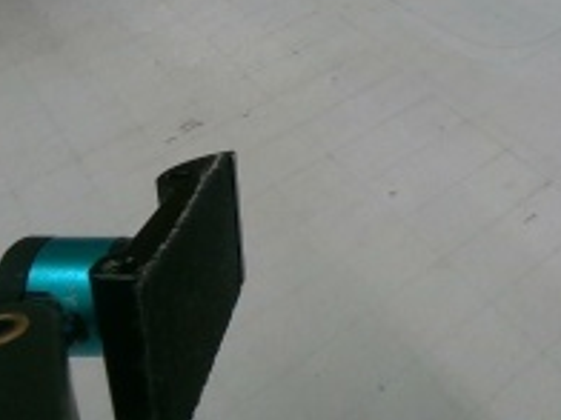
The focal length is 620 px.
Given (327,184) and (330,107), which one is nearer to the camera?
(327,184)

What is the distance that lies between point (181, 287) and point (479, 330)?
109 mm

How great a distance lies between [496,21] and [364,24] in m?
0.057

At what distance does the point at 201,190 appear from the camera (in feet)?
0.305

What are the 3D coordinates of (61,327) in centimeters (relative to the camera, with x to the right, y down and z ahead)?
(-2.3, 1.2, 7.1)

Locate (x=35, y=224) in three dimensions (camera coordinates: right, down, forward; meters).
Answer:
(-0.080, 0.004, 0.220)

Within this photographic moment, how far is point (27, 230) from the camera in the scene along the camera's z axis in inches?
8.62

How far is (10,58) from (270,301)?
0.595ft

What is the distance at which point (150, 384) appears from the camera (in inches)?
2.92

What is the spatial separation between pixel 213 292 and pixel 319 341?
8.4 cm

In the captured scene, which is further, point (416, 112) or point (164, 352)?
point (416, 112)

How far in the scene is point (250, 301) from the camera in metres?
0.185

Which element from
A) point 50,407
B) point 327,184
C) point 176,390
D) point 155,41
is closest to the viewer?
point 50,407

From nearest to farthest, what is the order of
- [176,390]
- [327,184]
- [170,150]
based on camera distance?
[176,390] → [327,184] → [170,150]

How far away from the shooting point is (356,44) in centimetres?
25.8

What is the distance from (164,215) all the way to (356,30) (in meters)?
0.201

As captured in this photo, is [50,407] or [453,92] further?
[453,92]

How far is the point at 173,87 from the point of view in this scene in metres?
0.258

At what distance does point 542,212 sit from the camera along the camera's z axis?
187 millimetres

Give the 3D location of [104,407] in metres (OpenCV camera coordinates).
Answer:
(-0.045, 0.051, 0.173)

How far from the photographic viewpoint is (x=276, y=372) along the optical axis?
170mm

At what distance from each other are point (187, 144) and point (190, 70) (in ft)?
0.149

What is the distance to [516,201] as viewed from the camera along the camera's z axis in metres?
0.192
